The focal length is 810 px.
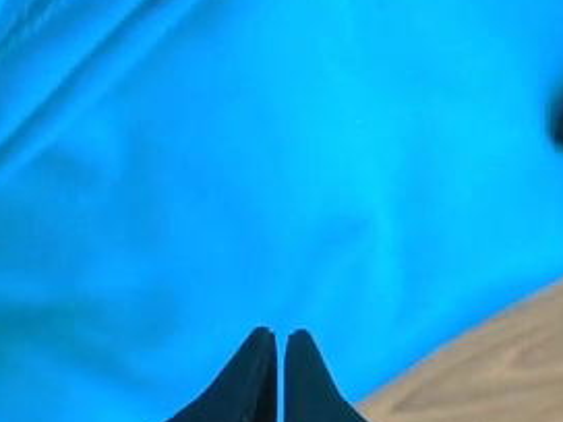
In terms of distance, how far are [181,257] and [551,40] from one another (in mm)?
119

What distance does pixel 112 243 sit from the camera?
0.187 m

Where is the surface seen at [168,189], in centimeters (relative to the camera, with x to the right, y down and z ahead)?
(-2.6, -0.5, 19.0)

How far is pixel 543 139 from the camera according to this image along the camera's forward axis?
233 millimetres

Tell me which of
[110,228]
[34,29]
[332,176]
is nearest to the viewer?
[34,29]

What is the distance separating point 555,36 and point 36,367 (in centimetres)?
16.3

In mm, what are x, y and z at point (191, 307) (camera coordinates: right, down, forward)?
(-22, 24, 201)

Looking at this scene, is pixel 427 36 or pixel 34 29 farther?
pixel 427 36

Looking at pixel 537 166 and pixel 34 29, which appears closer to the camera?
pixel 34 29

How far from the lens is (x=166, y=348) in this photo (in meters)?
0.201

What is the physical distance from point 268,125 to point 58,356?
0.074m

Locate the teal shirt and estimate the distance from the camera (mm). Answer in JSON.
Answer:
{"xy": [268, 92], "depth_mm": 193}

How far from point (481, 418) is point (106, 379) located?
12.8 cm

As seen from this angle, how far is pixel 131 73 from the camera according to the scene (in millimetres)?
178

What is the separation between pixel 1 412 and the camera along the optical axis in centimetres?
18.7

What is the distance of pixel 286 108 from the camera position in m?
0.197

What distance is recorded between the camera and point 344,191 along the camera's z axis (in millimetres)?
210

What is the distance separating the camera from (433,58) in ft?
0.694
